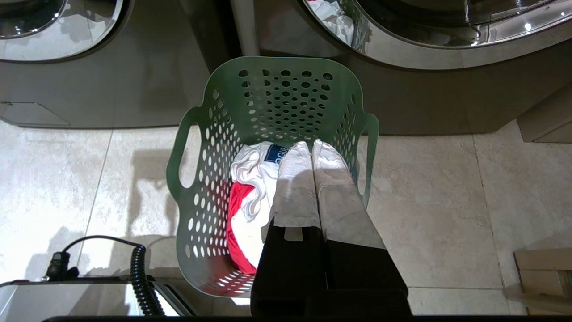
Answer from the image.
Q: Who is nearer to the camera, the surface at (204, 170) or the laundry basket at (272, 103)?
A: the surface at (204, 170)
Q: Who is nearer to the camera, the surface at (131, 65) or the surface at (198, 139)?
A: the surface at (131, 65)
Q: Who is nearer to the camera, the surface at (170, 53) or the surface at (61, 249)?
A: the surface at (170, 53)
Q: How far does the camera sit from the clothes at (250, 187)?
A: 61.0 cm
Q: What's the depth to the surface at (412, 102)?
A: 60.9 cm
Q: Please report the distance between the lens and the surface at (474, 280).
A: 65.0 cm
